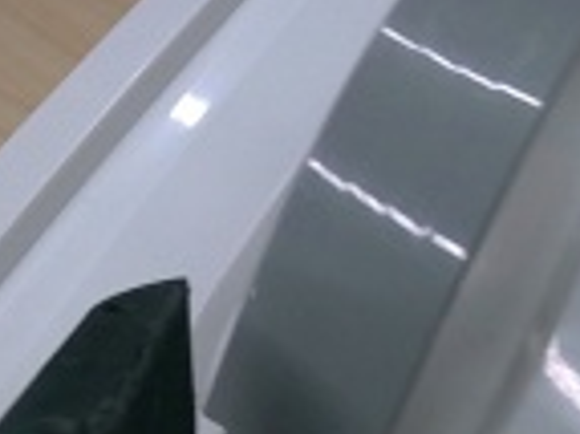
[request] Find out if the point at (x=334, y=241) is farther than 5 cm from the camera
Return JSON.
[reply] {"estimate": true}
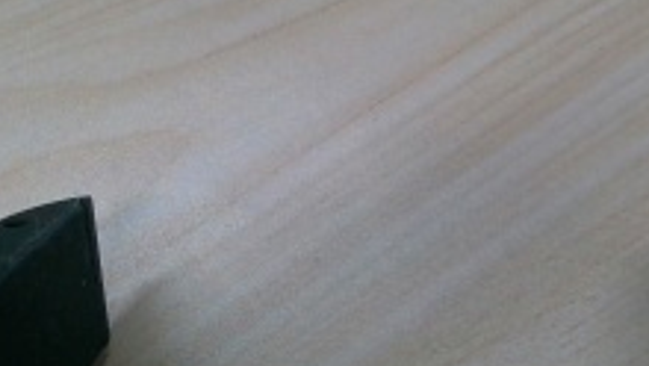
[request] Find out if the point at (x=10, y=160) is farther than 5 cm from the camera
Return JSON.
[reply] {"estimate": true}
